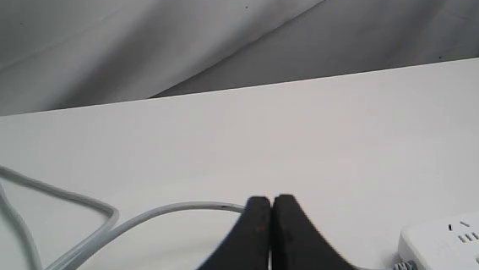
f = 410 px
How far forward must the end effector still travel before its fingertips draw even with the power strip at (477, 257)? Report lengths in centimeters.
16.3 centimeters
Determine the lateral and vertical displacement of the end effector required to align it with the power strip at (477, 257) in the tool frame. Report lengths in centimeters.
right 15.6 centimeters and down 12.9 centimeters
